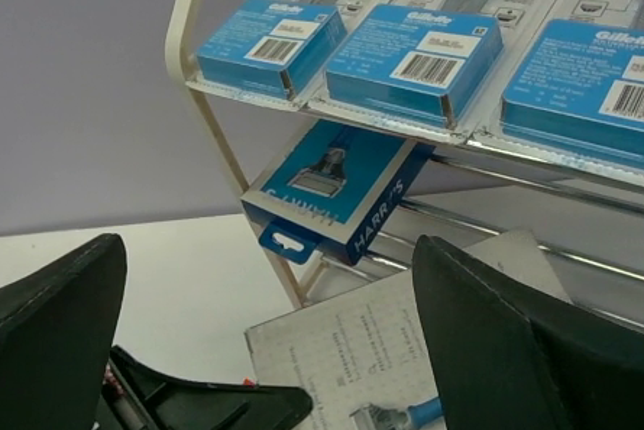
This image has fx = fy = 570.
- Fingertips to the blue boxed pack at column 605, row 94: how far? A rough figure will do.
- The straight-line distance between the gripper tips and the blue boxed pack at column 605, row 94 is 0.20 m.
